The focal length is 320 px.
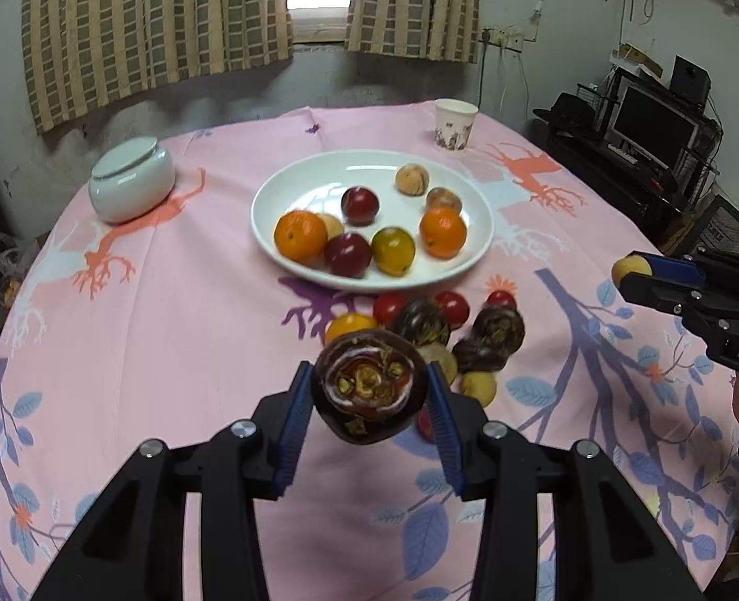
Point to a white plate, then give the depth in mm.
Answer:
[285,185], 356 mm

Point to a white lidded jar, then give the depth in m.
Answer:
[131,180], 0.306 m

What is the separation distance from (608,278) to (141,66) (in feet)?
3.986

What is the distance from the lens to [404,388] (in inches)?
4.07

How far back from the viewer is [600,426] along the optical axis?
20.0 centimetres

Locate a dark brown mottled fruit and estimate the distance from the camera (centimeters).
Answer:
(368, 386), 10.5 centimeters

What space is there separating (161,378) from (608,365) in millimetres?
390

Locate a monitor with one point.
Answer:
(650,122)

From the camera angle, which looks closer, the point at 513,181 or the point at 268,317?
the point at 268,317

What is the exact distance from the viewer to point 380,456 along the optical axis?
193 millimetres

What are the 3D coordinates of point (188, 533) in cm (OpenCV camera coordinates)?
(-11.5, 15.1, 14.0)

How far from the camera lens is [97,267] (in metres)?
0.275

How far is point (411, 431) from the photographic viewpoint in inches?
8.07

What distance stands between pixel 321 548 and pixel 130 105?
47.13 inches

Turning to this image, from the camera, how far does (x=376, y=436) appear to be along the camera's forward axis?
0.104 metres

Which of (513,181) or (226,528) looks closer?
(226,528)

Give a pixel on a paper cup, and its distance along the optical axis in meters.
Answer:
(455, 124), 0.435 meters

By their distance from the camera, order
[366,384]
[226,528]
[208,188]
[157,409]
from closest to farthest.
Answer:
1. [226,528]
2. [366,384]
3. [157,409]
4. [208,188]

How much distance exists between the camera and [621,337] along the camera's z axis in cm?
25.8

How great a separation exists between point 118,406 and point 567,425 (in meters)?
0.354

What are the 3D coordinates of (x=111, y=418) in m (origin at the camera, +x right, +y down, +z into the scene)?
(-0.201, 0.095, 0.178)

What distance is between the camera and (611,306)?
0.285 m
